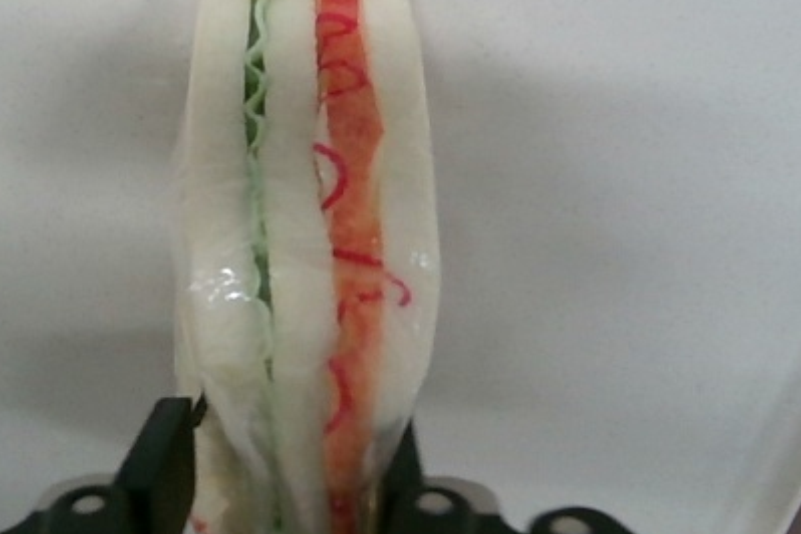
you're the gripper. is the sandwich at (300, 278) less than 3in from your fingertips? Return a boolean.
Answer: True
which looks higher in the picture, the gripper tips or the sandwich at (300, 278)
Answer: The sandwich at (300, 278)
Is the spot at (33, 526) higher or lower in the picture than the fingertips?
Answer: Lower
